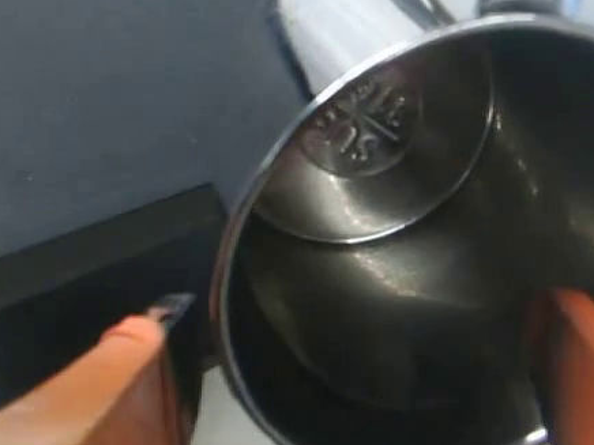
Only counting the approach direction, the mug at pixel (395, 272) is forward of the fingertip plane by 4 cm.
